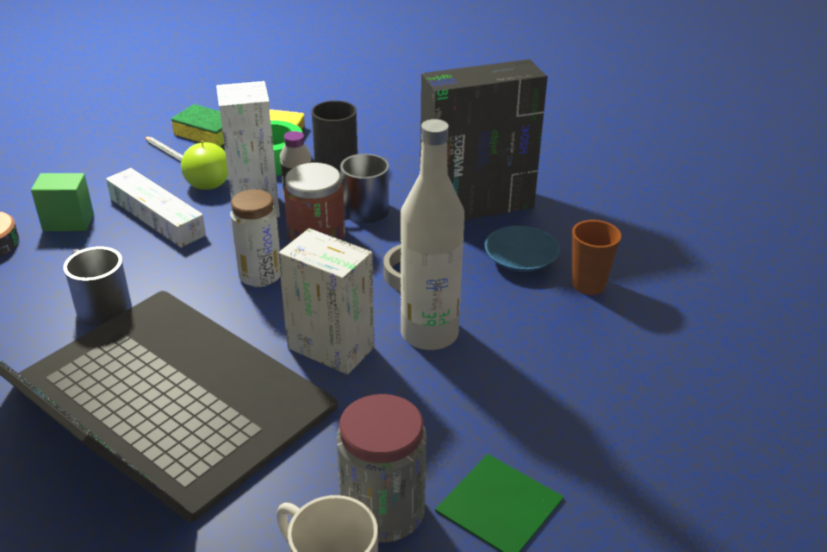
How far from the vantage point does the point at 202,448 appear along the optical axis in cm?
103.6

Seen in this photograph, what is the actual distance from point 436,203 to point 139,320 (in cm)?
43.5

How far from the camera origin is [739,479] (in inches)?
40.32

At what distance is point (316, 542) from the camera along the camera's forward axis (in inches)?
35.94

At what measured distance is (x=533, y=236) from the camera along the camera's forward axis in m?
1.376

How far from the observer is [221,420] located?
1.071 meters

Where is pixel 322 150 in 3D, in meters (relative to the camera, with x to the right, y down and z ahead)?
(-0.150, -0.206, 1.526)

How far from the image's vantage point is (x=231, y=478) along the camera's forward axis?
100.3 cm

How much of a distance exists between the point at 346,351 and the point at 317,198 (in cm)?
27.7

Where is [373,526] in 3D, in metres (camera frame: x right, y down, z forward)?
(-0.037, 0.233, 0.862)

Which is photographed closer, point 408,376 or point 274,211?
point 408,376

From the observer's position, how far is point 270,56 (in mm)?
1920

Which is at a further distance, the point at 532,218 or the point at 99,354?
the point at 532,218

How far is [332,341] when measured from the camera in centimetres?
113.4

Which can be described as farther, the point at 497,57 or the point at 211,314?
the point at 497,57

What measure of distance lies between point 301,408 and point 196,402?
124 millimetres

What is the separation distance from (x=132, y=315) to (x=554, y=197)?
0.677 meters
